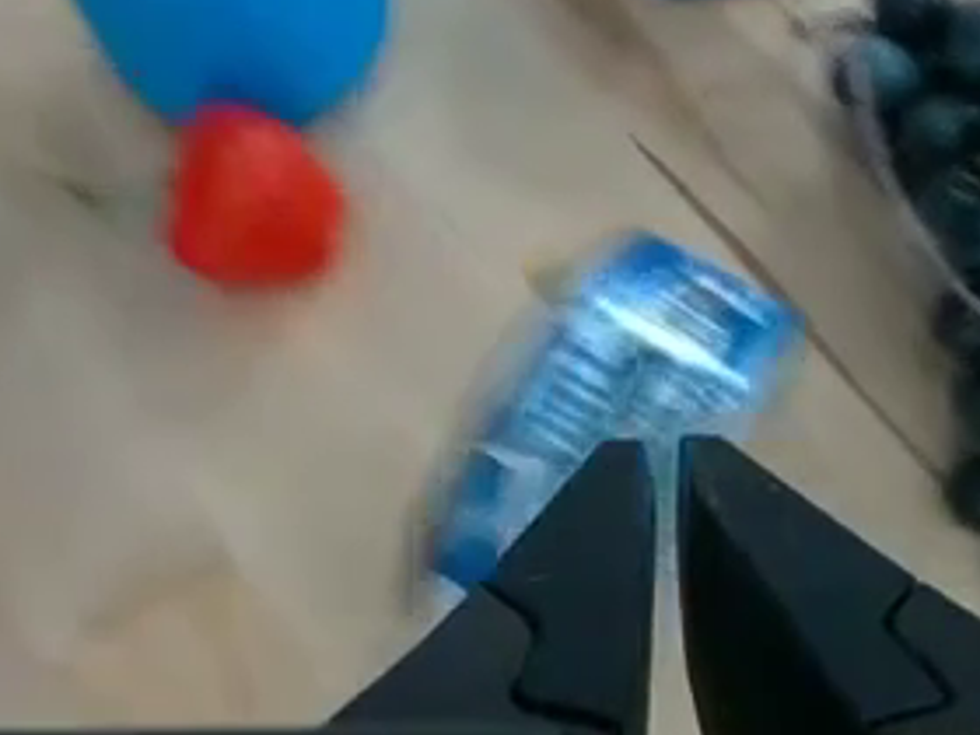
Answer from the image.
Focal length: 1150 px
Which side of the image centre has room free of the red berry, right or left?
right

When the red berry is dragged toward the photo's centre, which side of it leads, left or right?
right

